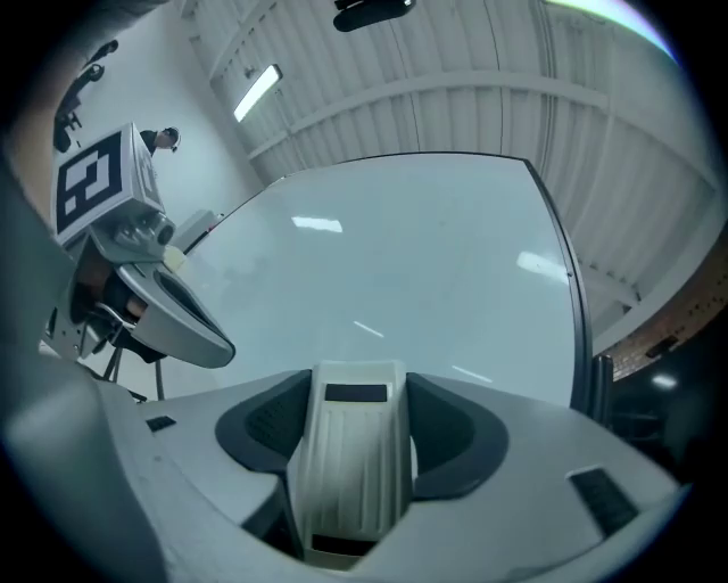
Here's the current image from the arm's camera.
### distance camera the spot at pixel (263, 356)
~0.160 metres

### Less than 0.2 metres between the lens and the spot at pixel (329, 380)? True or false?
true

